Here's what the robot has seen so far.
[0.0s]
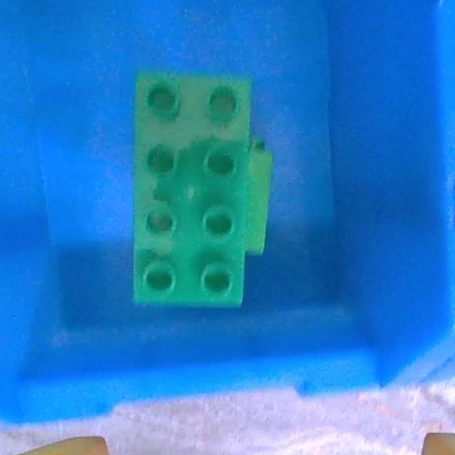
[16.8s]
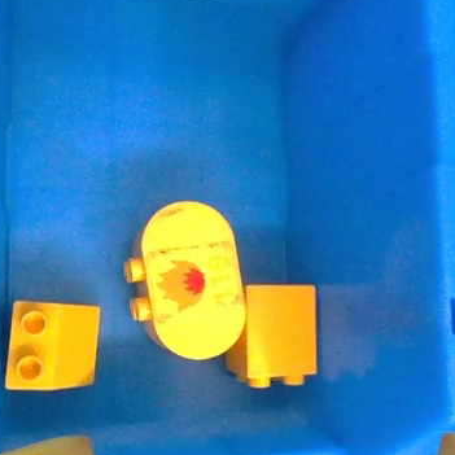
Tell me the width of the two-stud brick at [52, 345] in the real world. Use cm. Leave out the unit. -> 3.3
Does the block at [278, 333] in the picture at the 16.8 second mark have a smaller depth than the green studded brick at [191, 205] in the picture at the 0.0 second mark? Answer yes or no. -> No.
